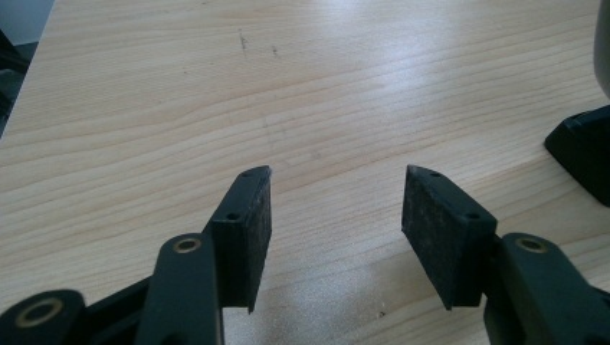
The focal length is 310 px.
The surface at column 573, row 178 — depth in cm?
15.1 centimetres
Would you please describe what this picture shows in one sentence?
Two dark gripper fingers are held apart over a light wood-grain tabletop, with part of a dark-based object visible at the right edge.
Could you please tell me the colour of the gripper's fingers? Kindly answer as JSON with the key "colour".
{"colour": "black"}
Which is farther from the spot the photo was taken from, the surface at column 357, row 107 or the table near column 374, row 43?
The table near column 374, row 43
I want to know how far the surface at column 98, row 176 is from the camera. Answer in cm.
16.1 centimetres
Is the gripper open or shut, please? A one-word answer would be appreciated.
Open
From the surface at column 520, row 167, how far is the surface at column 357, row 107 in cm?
9.1 centimetres
